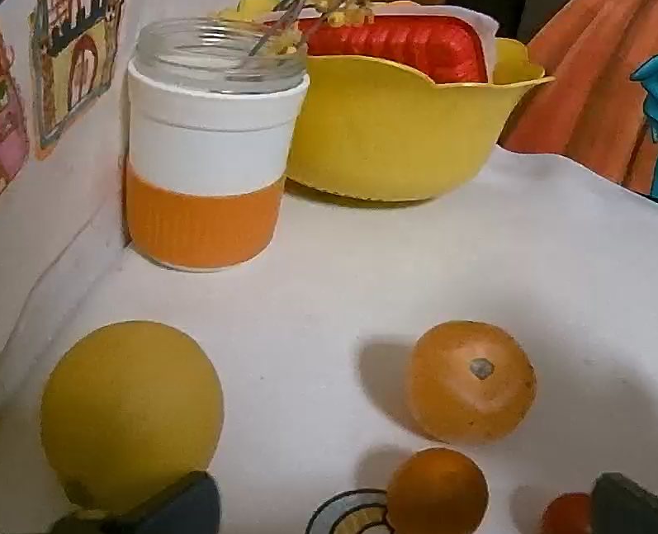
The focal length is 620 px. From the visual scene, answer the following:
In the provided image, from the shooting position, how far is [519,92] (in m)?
0.33

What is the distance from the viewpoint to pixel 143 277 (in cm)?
28.2

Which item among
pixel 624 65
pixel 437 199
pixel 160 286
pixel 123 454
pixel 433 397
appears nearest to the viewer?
pixel 123 454

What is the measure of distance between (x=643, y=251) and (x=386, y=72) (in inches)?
9.44

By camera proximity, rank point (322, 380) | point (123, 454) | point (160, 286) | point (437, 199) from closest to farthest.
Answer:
point (123, 454), point (322, 380), point (160, 286), point (437, 199)

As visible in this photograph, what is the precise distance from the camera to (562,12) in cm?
65.3

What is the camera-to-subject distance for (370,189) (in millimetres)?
357

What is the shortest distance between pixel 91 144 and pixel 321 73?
0.397ft

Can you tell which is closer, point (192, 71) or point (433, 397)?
point (433, 397)

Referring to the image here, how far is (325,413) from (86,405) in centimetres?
10.0

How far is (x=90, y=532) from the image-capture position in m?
0.09

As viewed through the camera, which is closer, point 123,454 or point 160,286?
point 123,454

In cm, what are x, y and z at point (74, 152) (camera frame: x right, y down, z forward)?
(-10.0, -4.6, 22.3)

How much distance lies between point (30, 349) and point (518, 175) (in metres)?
0.38

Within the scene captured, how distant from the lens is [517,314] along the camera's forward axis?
12.00 inches

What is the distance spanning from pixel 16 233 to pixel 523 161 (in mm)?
419

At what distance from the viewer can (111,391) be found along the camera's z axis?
0.16 metres

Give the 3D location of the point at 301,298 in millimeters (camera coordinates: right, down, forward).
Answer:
(-13, 15, 288)

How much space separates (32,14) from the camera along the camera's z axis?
0.541 feet

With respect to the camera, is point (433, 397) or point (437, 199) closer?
point (433, 397)

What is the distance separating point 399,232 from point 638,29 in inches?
20.46

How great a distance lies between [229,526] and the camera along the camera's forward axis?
178mm

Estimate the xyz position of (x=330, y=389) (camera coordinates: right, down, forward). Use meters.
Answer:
(0.000, 0.048, 0.239)
